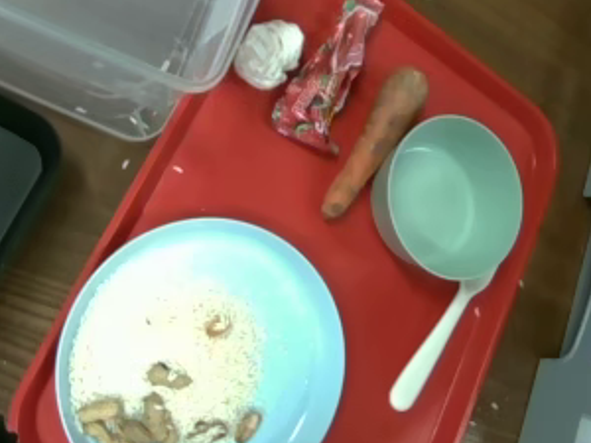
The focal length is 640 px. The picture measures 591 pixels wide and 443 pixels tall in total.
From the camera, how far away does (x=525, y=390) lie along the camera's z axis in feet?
1.715

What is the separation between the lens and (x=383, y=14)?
494 millimetres

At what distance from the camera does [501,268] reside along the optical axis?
0.516 meters

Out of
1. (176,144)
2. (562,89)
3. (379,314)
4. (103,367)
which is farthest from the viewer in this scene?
(562,89)

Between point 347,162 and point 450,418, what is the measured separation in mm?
210

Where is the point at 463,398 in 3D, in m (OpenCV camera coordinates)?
(0.129, 0.136, 0.486)

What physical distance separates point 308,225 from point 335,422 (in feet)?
0.462

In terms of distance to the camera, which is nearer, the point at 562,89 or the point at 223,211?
the point at 223,211

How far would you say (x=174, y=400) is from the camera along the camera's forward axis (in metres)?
0.403

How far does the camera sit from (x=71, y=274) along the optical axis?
1.301 feet

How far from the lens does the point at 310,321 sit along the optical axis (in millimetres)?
442

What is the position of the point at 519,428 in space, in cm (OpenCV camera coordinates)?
(18.3, 16.9, 51.7)

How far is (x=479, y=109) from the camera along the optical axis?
0.526 metres

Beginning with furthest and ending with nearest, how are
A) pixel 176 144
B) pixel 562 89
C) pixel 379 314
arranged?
pixel 562 89
pixel 379 314
pixel 176 144

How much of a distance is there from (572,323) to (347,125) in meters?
0.262

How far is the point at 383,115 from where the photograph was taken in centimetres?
46.4

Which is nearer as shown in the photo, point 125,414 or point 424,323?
point 125,414

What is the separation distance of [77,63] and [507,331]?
38.2 centimetres

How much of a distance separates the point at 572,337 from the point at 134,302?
1.185ft

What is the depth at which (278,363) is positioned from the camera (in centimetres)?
43.5

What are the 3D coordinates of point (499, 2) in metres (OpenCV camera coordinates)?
(0.179, -0.191, 0.547)

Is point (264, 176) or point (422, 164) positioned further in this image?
point (422, 164)

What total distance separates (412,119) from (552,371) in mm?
239
